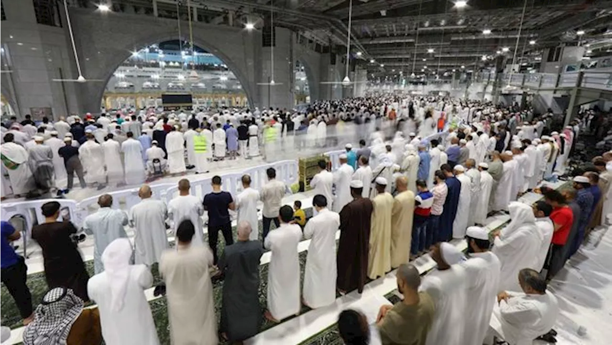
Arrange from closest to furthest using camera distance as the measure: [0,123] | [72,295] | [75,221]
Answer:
[72,295]
[75,221]
[0,123]

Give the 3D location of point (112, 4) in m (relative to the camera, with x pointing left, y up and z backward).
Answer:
(8.66, 7.51, -13.02)

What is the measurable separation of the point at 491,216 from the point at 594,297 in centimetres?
231

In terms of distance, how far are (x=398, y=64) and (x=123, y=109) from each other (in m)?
28.1

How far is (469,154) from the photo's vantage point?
284 inches

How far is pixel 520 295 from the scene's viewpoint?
246cm

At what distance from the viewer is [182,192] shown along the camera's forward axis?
11.5ft

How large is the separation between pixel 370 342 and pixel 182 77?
1229 cm

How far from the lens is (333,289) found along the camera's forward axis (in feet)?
10.7

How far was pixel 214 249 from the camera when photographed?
12.6 feet

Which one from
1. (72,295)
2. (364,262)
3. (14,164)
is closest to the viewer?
(72,295)

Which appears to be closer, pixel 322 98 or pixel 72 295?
pixel 72 295

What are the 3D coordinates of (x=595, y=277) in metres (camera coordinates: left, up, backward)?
(-3.89, -1.41, -3.92)

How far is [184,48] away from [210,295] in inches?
1044

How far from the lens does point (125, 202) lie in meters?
4.82

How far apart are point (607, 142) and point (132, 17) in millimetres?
19514

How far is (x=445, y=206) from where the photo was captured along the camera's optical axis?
4.30m

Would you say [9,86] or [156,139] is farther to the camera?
[9,86]

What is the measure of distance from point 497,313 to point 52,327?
11.8 feet

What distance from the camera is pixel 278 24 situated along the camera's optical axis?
50.1ft

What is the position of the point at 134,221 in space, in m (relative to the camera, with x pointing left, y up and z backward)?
(2.01, -0.58, -3.42)

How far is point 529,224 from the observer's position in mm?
3047

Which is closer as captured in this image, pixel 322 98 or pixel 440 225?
pixel 440 225
